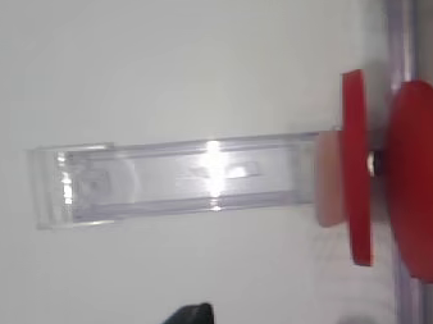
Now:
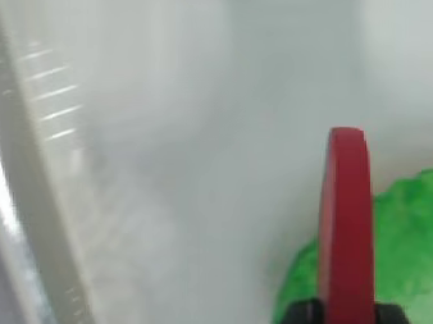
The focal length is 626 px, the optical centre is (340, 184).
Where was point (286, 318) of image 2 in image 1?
on the gripper
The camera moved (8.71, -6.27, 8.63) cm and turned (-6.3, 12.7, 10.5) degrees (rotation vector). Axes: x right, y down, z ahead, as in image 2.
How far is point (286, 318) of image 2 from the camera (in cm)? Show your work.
In image 1: it moves with the camera, so can't triangulate
Estimated depth ~ 10.9 cm
